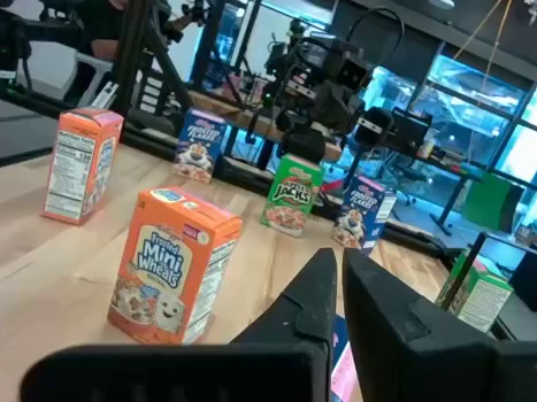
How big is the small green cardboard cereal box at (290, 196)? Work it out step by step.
Actual size ≈ 12.6 cm
Edges: (278, 230), (305, 159)
Size in pixels = √((305 − 278)² + (230 − 159)²) = 76 px
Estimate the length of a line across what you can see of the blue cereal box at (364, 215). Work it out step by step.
Actual size ≈ 7.9 cm
Edges: (342, 205), (384, 225)
Size in pixels = √((384 − 342)² + (225 − 205)²) = 47 px
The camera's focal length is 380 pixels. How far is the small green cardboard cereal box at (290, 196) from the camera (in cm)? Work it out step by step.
Depth = focal length × actual size ÷ size in pixels = 380 × 12.6 ÷ 76 = 63.0 cm
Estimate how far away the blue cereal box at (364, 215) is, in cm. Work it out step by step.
Depth = focal length × actual size ÷ size in pixels = 380 × 7.9 ÷ 47 = 63.9 cm
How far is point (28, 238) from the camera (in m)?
0.371
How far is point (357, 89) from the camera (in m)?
0.597
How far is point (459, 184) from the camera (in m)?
4.866
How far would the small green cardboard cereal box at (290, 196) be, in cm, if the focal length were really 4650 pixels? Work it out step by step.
Depth = focal length × actual size ÷ size in pixels = 4650 × 12.6 ÷ 76 = 770.9 cm
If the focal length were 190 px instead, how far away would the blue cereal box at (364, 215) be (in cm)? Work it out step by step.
Depth = focal length × actual size ÷ size in pixels = 190 × 7.9 ÷ 47 = 31.9 cm
